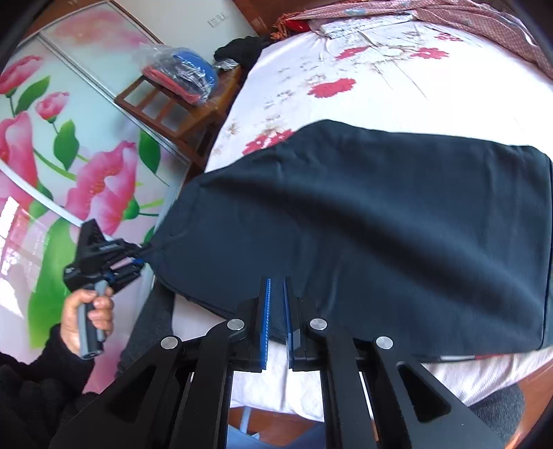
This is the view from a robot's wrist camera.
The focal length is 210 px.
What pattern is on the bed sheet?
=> Floral
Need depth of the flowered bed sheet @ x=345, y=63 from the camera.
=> About 38.9cm from the camera.
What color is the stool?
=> The stool is brown.
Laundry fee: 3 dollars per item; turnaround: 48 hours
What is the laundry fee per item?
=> The laundry fee is 3 dollars per item.
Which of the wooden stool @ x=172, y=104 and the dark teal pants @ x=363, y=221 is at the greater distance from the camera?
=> The wooden stool lies farther out.
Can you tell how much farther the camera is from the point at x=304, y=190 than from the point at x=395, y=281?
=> I'd say 7.1cm.
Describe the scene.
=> A dark garment is spread out on a bed covered with a white and red sheet. On the left, a hand holds a black gripper device near the edge of the cloth, and a wooden stool with a plastic bag on it stands beside a glossy panel with pink flowers. Another black gripper reaches in from the bottom of the view.
